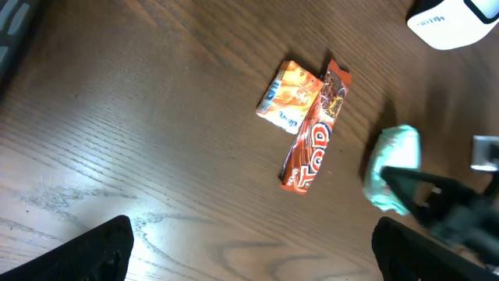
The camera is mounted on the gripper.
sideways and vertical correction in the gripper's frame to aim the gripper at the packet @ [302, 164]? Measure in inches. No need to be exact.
To center the packet @ [302, 164] on the tool axis, the gripper moves 3 inches to the right and 4 inches down.
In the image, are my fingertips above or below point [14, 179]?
In the image, the fingertips are below point [14, 179].
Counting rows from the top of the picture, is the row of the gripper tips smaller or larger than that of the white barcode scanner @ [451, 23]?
The row number is larger for the gripper tips.
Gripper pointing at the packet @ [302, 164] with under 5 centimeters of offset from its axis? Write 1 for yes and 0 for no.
0
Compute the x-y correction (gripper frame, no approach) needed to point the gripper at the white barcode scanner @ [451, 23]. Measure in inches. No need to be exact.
Move 10 inches to the right and 3 inches up.
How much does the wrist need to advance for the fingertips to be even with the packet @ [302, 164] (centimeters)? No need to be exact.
Approx. 21 centimeters.
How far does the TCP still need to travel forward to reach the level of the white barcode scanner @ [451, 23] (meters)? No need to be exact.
Roughly 0.28 meters.
